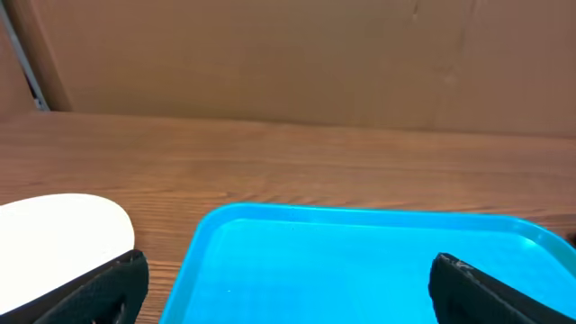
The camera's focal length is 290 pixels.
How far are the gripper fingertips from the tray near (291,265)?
0.215 metres.
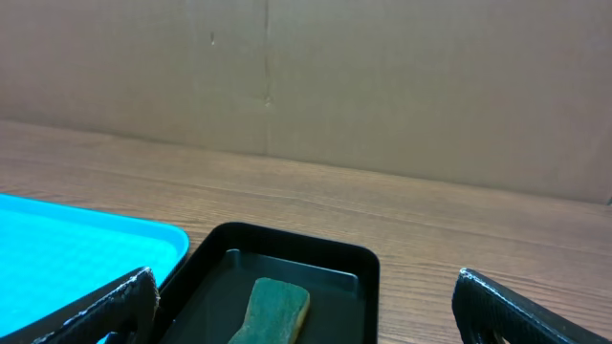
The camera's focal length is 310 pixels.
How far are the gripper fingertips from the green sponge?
0.203 metres.
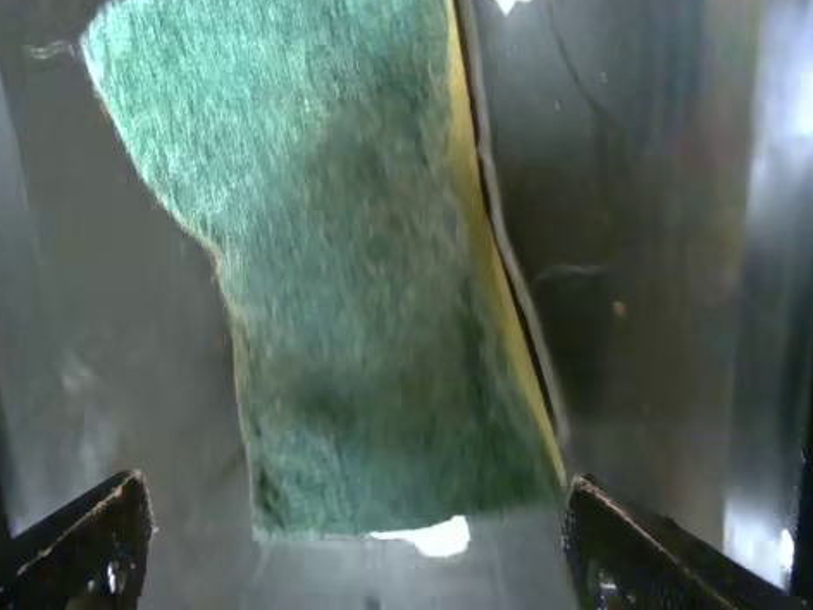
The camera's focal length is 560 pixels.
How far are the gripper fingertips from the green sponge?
0.065 metres.
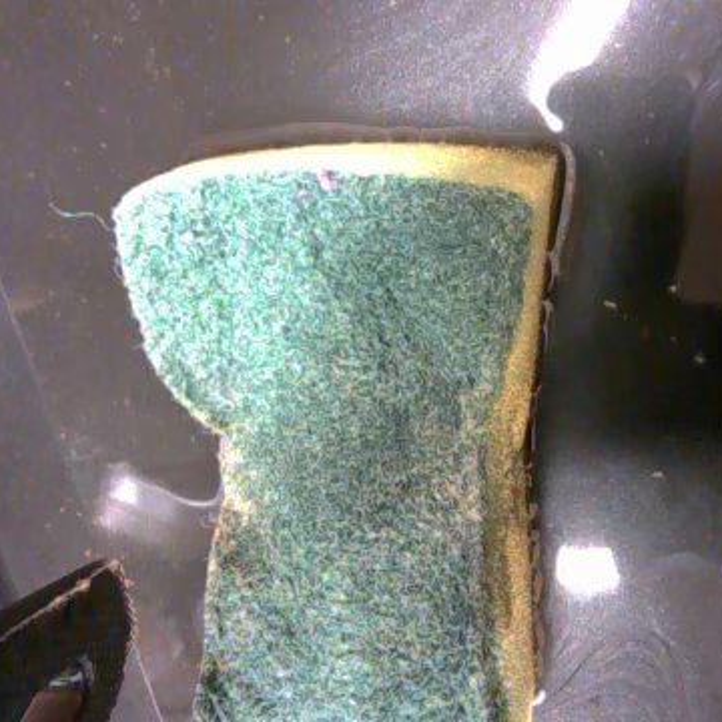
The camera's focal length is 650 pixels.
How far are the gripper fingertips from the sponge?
0.050 metres.
